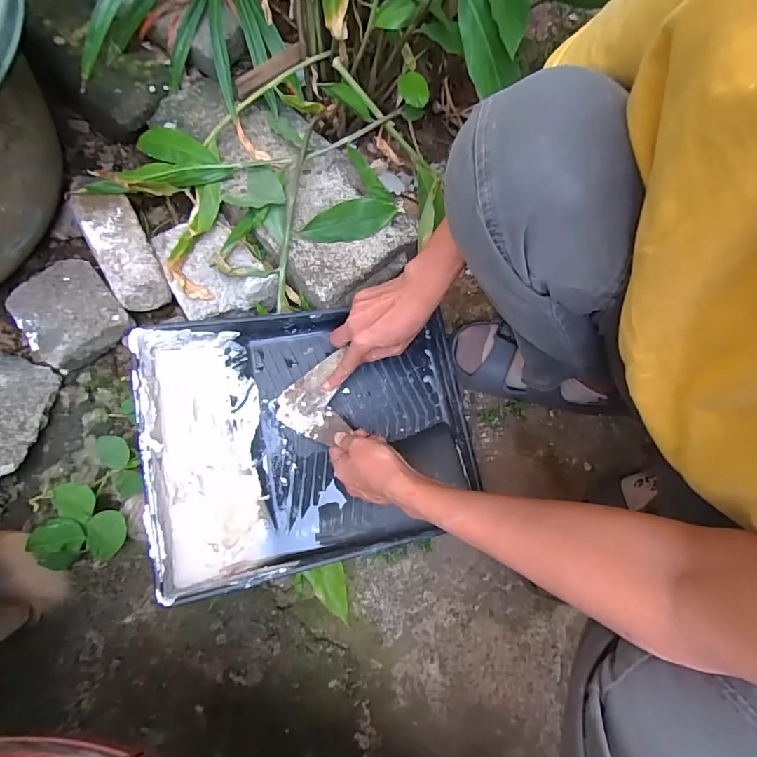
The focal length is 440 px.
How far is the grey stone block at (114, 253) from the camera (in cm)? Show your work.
Opposite edges: (93, 194), (148, 311)
Physical size ≈ 16.1 cm
Apparent size = √((148 − 93)² + (311 − 194)²) = 129 px
Distance = focal length × physical size ÷ apparent size = 440 × 16.1 ÷ 129 = 54.9 cm
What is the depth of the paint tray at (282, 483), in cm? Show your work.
Opposite edges: (142, 459), (476, 459)
Physical size ≈ 38.0 cm
Apparent size = 476 − 142 = 334 px
Distance = focal length × physical size ÷ apparent size = 440 × 38.0 ÷ 334 = 50.1 cm
